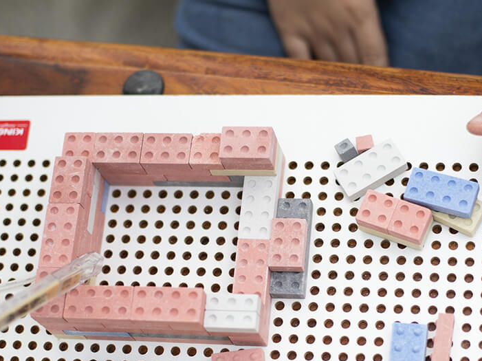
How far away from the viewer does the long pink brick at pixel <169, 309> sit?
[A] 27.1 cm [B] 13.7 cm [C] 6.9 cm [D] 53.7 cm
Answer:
D
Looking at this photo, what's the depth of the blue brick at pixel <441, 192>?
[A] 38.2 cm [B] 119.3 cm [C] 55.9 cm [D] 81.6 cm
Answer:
C
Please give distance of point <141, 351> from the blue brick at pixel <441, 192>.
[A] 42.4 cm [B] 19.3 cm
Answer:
B
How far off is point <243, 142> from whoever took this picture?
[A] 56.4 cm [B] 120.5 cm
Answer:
A
